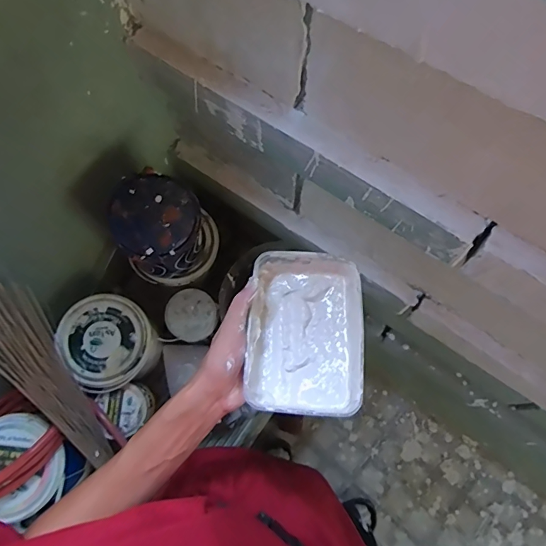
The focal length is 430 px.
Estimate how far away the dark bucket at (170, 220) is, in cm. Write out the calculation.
Endpoints: (124, 177), (199, 279)
True size ≈ 23.8 cm
Size in pixels = √((199 − 124)² + (279 − 177)²) = 127 px
Distance = focal length × true size / size in pixels = 430 × 23.8 / 127 = 80.6 cm
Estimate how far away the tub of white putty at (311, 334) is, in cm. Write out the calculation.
Endpoints: (303, 251), (303, 415)
True size ≈ 17.2 cm
Size in pixels = 415 − 251 = 164 px
Distance = focal length × true size / size in pixels = 430 × 17.2 / 164 = 45.1 cm
